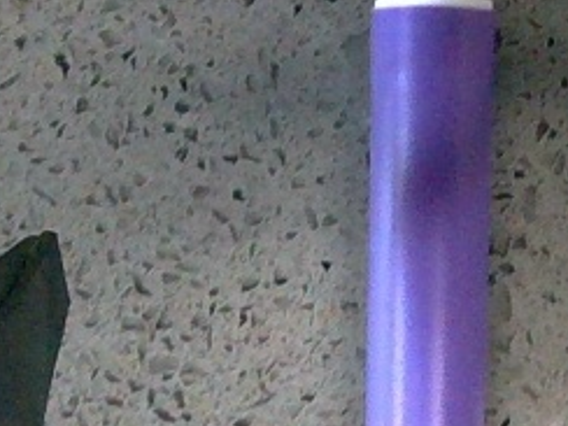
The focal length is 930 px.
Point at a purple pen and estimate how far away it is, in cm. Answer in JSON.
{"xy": [431, 19], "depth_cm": 11.7}
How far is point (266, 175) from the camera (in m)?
0.128
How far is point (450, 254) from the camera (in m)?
0.118
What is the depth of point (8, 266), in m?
0.090
